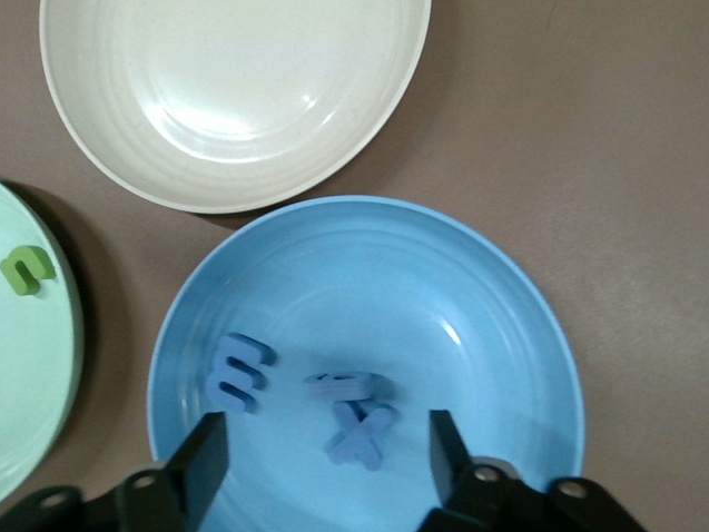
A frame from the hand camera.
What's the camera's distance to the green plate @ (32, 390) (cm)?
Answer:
The camera is 24.4 cm from the green plate @ (32, 390).
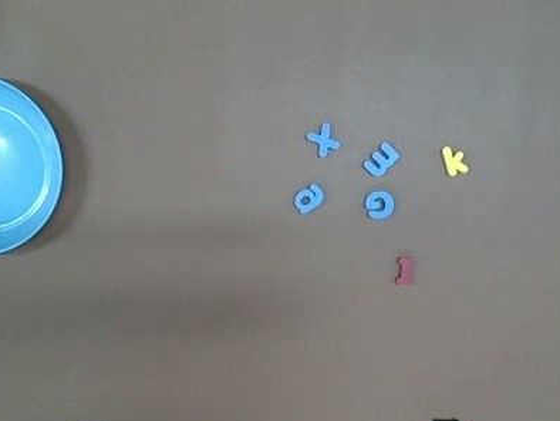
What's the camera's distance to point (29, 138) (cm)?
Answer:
The camera is 62.9 cm from point (29, 138).
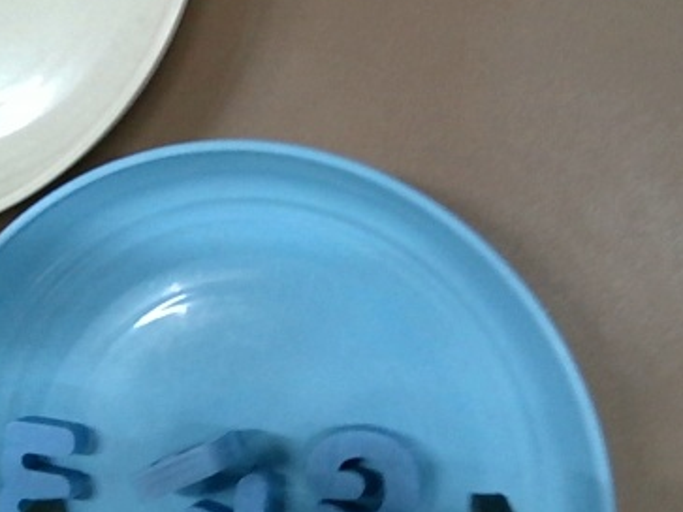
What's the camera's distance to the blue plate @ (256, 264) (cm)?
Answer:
The camera is 21.3 cm from the blue plate @ (256, 264).
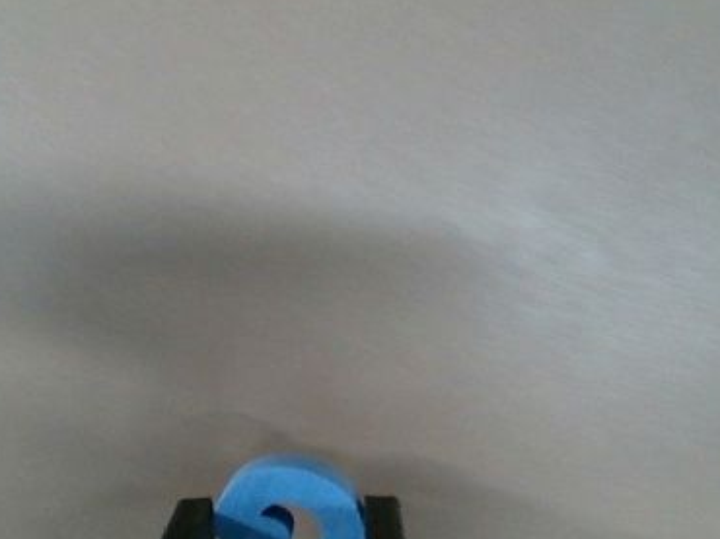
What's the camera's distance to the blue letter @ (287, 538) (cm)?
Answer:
The camera is 14.9 cm from the blue letter @ (287, 538).
